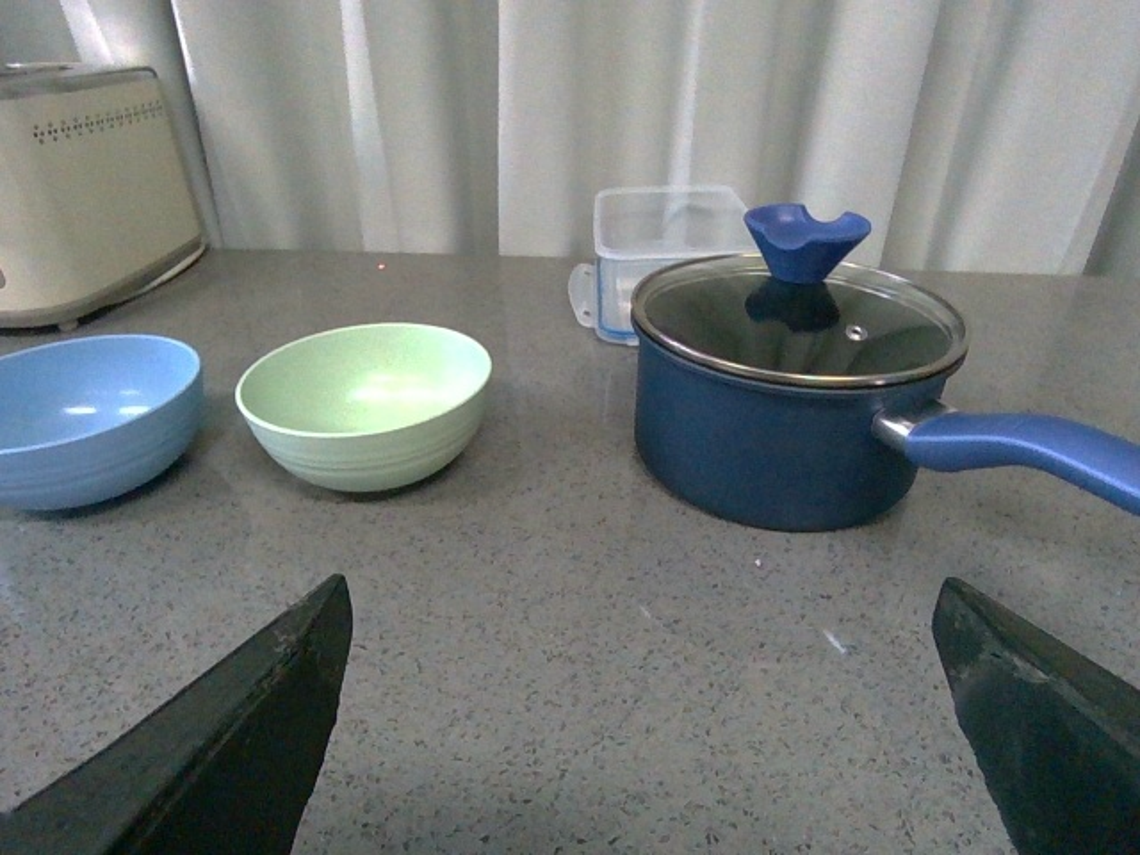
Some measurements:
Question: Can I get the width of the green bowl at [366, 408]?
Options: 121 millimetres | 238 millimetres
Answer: 121 millimetres

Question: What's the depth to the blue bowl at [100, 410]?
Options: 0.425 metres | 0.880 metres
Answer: 0.425 metres

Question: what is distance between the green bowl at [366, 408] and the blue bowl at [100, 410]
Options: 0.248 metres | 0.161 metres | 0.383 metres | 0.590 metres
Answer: 0.161 metres

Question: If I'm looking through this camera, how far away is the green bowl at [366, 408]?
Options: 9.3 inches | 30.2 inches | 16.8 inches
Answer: 16.8 inches

